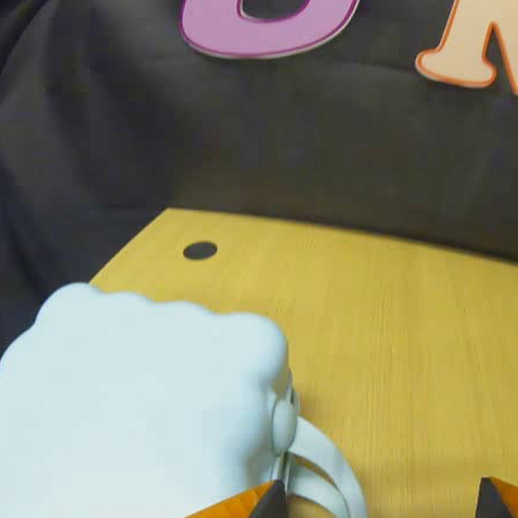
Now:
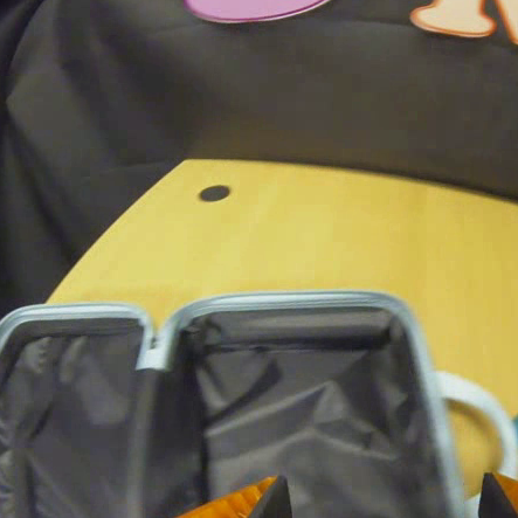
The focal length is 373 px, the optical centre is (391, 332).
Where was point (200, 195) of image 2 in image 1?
[185, 252]
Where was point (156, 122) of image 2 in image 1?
[141, 165]
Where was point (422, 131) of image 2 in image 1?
[416, 188]
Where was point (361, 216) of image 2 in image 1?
[354, 278]
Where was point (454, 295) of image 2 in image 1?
[453, 362]
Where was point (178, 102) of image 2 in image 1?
[166, 146]
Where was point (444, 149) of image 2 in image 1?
[437, 207]
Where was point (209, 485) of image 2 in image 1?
out of view
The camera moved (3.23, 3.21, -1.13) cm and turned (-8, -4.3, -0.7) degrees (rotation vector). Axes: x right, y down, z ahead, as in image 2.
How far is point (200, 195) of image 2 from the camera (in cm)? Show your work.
Match in image 1: (185, 252)
Lens distortion: too large to triangulate
Depth ≈ 52.9 cm
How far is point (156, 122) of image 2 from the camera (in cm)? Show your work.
Match in image 1: (141, 165)
Lens distortion: too large to triangulate
Depth ≈ 48.9 cm
